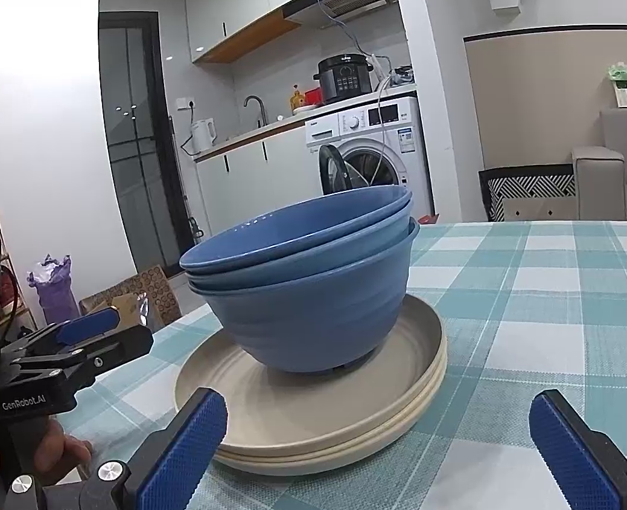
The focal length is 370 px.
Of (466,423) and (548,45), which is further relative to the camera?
(548,45)

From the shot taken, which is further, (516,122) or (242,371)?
(516,122)

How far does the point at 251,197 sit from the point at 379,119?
3.647ft

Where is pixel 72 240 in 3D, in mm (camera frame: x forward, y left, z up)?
(1490, 1159, 98)

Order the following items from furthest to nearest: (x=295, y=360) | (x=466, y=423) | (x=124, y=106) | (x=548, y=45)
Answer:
(x=124, y=106) → (x=548, y=45) → (x=295, y=360) → (x=466, y=423)

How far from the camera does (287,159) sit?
83.11 inches

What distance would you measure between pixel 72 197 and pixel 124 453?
65.46 inches

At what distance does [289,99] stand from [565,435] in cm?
280.7

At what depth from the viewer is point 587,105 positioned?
1400 mm

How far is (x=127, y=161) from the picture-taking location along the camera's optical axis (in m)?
2.338

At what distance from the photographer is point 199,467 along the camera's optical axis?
0.087 meters

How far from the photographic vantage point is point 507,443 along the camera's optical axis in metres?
0.164

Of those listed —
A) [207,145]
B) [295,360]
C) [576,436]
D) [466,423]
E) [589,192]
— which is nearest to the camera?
[576,436]

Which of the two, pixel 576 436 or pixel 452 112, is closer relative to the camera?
pixel 576 436

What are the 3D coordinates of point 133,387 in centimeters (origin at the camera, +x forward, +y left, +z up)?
(33.4, 19.1, -12.8)

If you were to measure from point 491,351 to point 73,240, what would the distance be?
179.8cm

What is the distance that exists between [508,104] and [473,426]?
1.998m

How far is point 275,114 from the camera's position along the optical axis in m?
2.723

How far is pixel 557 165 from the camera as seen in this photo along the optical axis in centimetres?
159.9

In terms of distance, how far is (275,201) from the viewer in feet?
7.514

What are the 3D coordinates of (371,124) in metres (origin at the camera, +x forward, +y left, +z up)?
(1.627, -0.249, 0.608)

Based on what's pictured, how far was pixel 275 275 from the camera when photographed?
185mm

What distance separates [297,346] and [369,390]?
56 millimetres
